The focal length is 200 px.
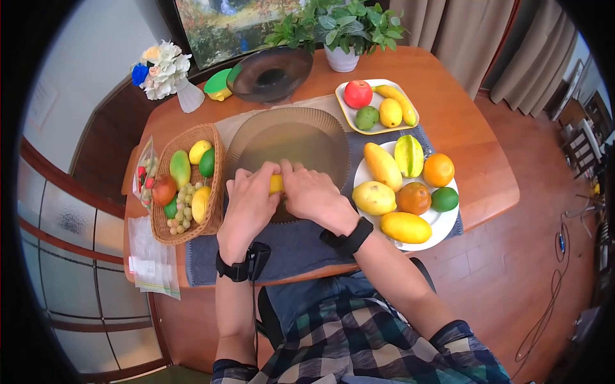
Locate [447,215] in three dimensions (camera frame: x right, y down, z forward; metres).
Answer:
(0.282, 0.058, 0.373)

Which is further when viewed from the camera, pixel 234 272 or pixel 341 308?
pixel 341 308

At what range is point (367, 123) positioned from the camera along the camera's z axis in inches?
17.12

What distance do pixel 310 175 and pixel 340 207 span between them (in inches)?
3.23

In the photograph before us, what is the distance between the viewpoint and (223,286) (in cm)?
26.9

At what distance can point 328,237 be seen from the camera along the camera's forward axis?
12.31 inches

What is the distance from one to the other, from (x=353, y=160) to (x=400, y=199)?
6.17 inches

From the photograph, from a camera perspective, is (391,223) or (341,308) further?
(341,308)

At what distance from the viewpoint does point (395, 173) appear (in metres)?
0.374

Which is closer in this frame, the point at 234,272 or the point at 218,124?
the point at 234,272

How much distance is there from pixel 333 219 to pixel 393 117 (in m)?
0.304

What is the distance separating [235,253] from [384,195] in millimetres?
264

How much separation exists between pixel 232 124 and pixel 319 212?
40.8 cm

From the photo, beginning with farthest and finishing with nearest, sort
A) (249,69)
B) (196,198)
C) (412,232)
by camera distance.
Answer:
(249,69) > (196,198) > (412,232)

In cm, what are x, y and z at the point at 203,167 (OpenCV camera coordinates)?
(-27.8, -5.2, 41.0)

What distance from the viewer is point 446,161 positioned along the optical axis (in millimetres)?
345

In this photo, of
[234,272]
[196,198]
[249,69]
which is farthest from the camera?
[249,69]

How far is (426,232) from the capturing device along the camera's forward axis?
0.327m

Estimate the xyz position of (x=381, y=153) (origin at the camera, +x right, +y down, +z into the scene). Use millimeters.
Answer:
(120, -71, 375)

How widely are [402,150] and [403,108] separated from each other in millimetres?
130

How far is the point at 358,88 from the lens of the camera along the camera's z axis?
447 millimetres

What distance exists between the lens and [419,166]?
0.383m

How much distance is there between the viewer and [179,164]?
0.417 metres
